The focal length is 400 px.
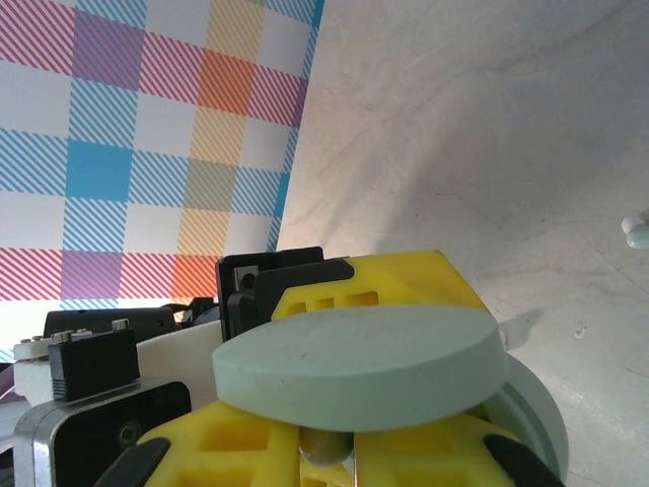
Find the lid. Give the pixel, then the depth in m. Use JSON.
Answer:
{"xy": [360, 370], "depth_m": 0.055}

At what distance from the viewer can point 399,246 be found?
0.46 metres

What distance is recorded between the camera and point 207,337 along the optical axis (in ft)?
0.50

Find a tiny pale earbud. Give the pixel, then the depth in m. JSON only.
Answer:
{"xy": [637, 233], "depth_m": 0.261}

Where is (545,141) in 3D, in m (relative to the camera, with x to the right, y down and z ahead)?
(0.181, -0.083, 0.318)

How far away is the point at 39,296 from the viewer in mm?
632

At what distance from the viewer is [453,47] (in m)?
0.40

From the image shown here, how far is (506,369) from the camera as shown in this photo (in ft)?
0.20

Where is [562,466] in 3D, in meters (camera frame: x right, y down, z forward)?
(0.044, 0.040, 0.072)

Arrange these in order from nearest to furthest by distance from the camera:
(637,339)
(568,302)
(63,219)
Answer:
(637,339), (568,302), (63,219)

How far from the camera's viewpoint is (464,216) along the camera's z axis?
1.250ft

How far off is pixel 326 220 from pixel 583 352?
374 millimetres

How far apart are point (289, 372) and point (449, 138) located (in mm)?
388

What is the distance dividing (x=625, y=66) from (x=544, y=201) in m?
0.10

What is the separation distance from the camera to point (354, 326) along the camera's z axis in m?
0.08

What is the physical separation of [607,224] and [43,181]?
2.255ft

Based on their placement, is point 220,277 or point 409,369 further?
point 220,277

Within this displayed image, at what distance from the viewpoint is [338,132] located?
57.7 centimetres

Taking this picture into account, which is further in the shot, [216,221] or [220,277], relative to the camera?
[216,221]
